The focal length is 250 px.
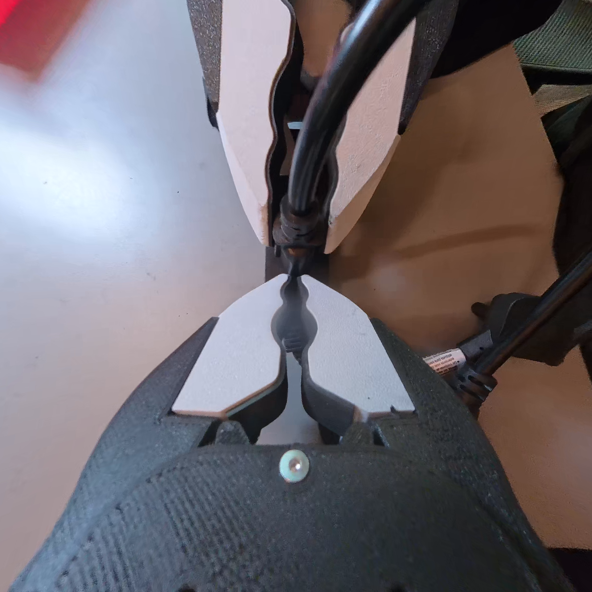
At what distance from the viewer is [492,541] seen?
0.134ft

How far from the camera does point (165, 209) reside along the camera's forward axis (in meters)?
0.179

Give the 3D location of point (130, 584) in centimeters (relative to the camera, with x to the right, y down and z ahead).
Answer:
(-2.4, 4.2, 3.6)

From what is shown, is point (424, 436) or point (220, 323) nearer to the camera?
point (424, 436)

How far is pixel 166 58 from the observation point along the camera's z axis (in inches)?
7.73

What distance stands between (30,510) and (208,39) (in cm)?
26.3

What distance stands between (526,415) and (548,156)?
0.192 metres

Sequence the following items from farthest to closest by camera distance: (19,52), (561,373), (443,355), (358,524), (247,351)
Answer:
(19,52), (561,373), (443,355), (247,351), (358,524)

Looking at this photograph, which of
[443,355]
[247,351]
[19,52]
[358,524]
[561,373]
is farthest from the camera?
[19,52]

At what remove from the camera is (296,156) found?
7.2cm

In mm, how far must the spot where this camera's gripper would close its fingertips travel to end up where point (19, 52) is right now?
286

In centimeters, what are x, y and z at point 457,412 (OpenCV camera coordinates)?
(4.1, 3.0, 6.4)

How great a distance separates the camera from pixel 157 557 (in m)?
0.039

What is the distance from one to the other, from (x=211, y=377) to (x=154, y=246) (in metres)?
0.140

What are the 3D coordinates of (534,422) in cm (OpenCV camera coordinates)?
(15.5, 8.2, 16.2)

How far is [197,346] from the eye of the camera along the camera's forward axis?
3.26 inches

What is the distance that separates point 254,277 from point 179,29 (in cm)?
21.4

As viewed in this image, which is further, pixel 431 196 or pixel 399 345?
pixel 431 196

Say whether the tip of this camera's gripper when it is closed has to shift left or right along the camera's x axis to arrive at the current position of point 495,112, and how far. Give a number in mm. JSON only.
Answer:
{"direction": "right", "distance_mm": 157}

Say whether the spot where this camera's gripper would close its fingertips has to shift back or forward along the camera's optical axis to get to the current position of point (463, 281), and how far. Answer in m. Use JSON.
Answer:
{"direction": "forward", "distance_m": 0.031}

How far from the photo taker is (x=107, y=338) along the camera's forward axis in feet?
0.541

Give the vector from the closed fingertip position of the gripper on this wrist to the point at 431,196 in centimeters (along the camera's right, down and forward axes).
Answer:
(10.1, -6.5, 4.0)

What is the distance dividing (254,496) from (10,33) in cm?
36.0

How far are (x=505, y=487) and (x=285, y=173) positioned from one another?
5.61 inches

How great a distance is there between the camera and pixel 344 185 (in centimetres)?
10.4

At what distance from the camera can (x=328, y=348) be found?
0.082m

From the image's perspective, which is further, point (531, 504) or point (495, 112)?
point (495, 112)
